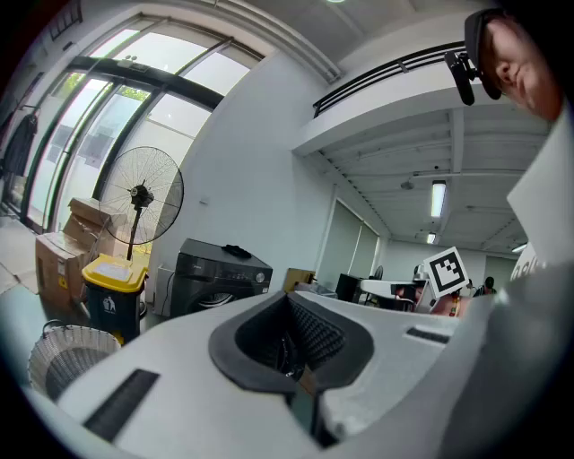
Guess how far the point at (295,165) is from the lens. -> 6.2 ft
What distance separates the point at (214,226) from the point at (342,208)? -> 8.2 ft
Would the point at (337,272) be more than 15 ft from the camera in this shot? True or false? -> false
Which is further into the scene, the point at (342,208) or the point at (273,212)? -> the point at (342,208)
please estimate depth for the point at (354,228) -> 10.5 ft
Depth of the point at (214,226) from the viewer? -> 4.5 ft
